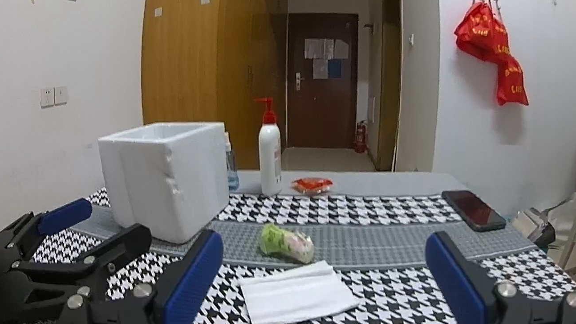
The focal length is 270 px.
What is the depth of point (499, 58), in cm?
120.6
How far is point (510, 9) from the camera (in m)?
1.212
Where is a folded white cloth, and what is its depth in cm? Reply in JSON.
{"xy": [294, 293], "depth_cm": 28.2}
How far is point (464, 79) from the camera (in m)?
1.347
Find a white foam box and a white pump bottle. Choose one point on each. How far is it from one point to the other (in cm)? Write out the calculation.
White foam box: at (168, 177), depth ~ 33.8 cm
White pump bottle: at (270, 162), depth ~ 54.7 cm
Difference in the image plane ~ 11.2 cm
Depth difference = 54.7 - 33.8 = 20.9 cm
Total distance = sqrt(difference in the image plane**2 + depth difference**2) = sqrt(11.2**2 + 20.9**2) = 23.7 cm
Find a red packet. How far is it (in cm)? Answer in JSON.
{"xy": [312, 185], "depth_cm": 57.5}
